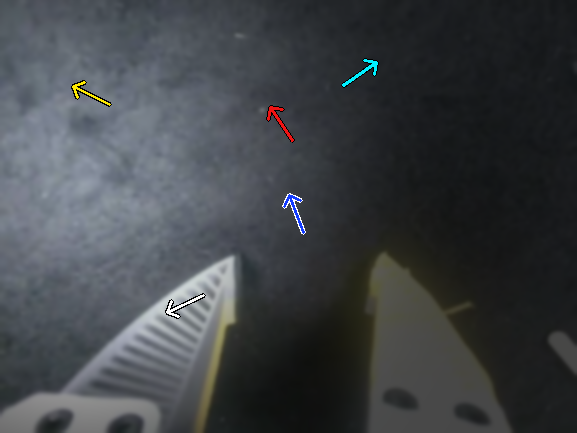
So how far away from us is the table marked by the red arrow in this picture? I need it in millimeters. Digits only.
106
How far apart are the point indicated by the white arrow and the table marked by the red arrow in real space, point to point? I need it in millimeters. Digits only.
56
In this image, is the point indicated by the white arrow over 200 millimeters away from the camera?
no
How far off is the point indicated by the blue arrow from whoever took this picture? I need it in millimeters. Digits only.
111
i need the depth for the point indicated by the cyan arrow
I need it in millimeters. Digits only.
105
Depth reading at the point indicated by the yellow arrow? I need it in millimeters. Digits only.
115
